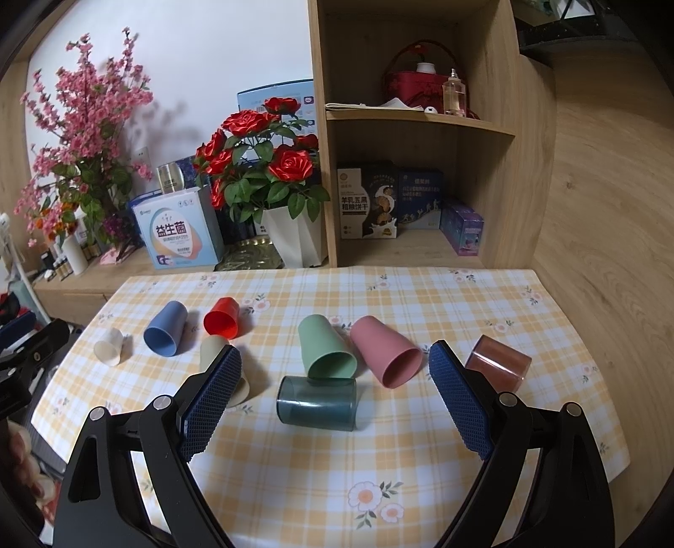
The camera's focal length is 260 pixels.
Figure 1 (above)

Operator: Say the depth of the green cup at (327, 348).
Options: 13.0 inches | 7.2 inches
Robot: 13.0 inches
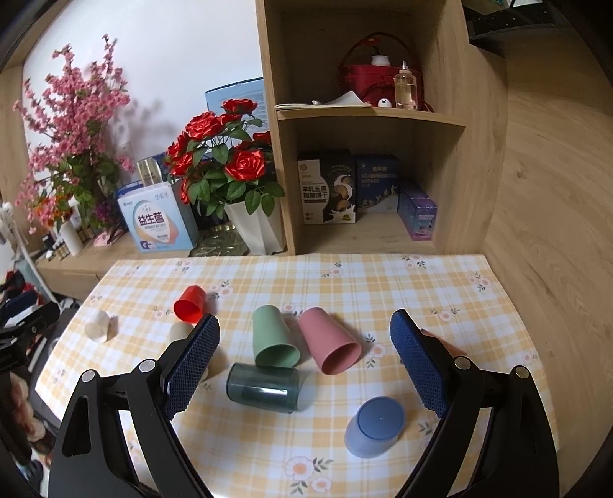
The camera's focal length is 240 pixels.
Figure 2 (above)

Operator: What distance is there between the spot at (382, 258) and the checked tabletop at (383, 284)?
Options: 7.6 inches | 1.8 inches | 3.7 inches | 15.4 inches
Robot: 3.7 inches
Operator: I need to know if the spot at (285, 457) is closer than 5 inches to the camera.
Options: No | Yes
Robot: No
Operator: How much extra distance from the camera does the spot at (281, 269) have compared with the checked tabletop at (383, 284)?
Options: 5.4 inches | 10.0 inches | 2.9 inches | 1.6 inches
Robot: 2.9 inches
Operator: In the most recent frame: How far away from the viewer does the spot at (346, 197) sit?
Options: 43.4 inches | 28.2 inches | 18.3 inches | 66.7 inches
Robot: 28.2 inches
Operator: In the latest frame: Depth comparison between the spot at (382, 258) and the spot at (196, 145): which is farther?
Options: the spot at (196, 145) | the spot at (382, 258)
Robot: the spot at (382, 258)
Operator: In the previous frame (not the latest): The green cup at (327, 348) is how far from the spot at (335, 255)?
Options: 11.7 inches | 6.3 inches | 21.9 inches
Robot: 11.7 inches
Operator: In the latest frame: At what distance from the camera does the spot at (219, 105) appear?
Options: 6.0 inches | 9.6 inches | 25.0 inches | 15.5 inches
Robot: 25.0 inches
